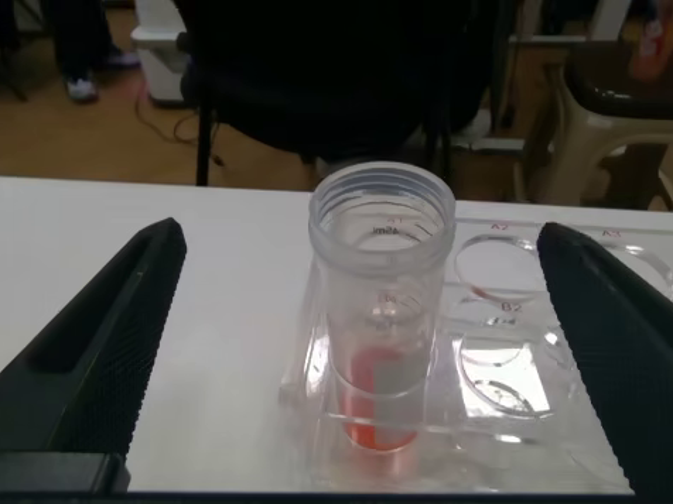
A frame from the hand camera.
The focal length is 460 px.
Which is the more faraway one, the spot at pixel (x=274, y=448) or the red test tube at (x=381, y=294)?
The spot at pixel (x=274, y=448)
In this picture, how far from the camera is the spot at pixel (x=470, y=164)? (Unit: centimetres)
151.8 cm
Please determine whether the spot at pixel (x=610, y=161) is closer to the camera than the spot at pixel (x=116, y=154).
Yes
